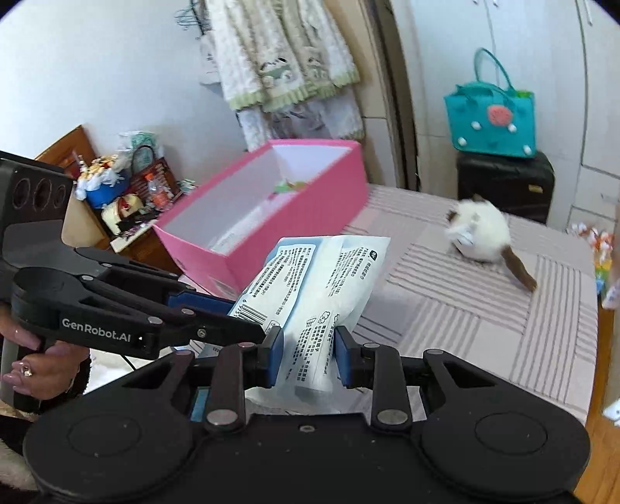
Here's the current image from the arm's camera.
Which of point x=230, y=68 and point x=176, y=83 is at the greater distance from the camera?
Answer:
The more distant is point x=176, y=83.
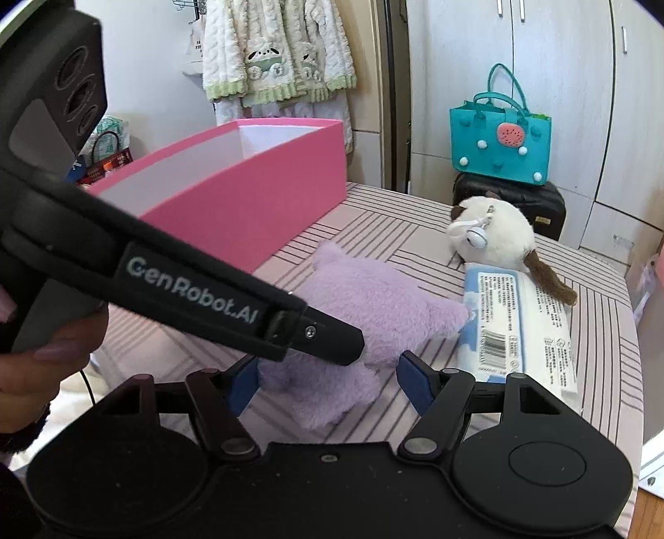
Which of point x=413, y=203 and point x=398, y=405 is at the greater distance from the camera?
Answer:
The more distant is point x=413, y=203.
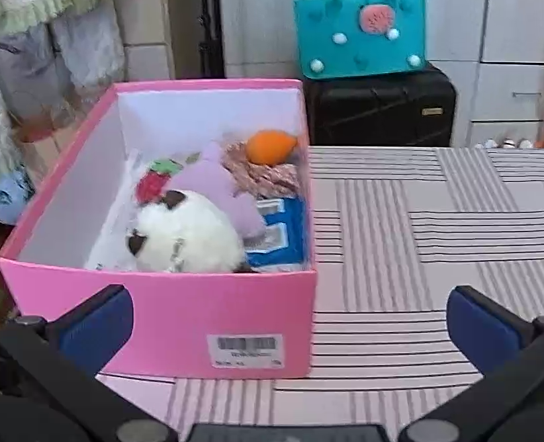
Which of point x=91, y=132 and point x=4, y=408 is at the greater distance from the camera?
Answer:
The more distant is point x=91, y=132.
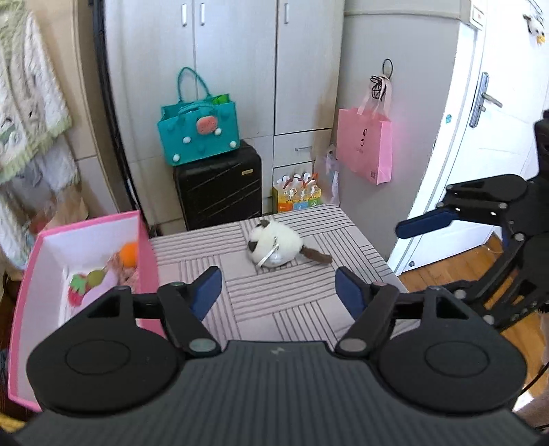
Which of point x=425, y=87 and point x=220, y=157 is at the greater distance from the camera?
Answer:
The more distant is point x=220, y=157.
